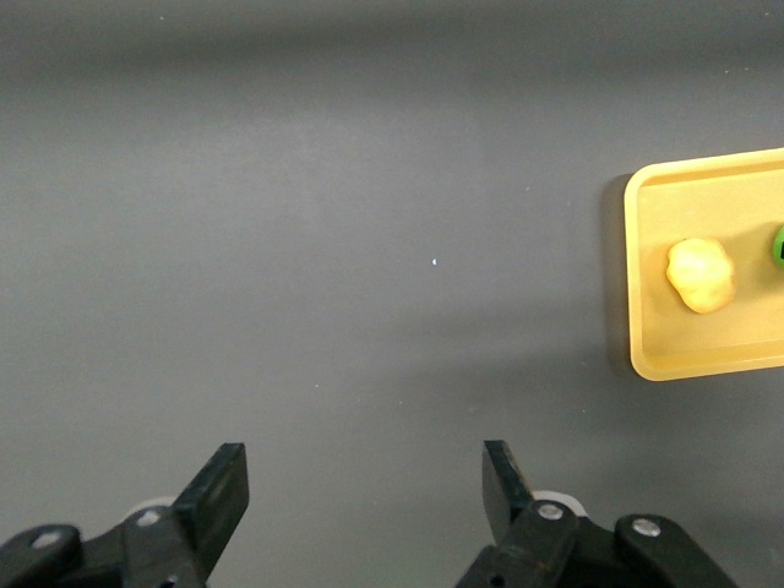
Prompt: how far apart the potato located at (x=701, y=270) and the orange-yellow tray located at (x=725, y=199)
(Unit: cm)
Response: 11.1 centimeters

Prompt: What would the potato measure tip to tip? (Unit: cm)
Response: 8.9 centimeters

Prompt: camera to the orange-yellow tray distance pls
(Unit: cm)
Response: 57.8 centimeters

